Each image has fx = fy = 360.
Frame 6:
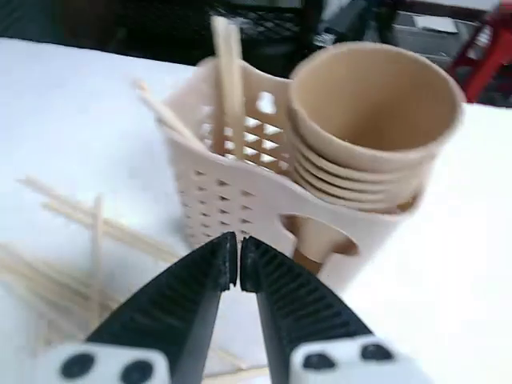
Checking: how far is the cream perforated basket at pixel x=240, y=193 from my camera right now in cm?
19.9
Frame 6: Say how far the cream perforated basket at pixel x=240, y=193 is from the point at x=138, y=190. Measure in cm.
18.5
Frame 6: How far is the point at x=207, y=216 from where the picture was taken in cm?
24.6
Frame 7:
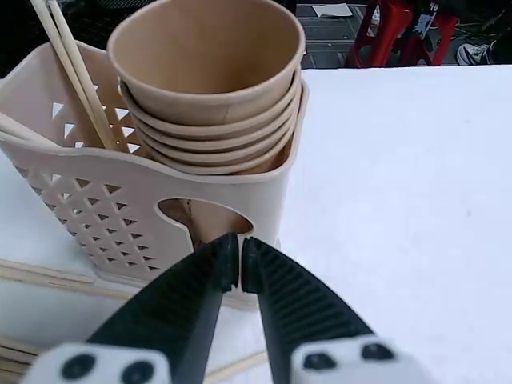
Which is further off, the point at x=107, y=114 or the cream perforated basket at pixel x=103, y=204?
point at x=107, y=114
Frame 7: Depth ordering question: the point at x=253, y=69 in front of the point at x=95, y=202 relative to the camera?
Yes
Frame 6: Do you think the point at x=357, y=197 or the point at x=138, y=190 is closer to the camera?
point at x=357, y=197
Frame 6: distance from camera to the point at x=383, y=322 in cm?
28.7
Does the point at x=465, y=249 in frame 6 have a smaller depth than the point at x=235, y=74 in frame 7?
No
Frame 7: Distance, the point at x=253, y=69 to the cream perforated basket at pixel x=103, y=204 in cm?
10.4
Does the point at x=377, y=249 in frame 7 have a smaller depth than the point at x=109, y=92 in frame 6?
Yes
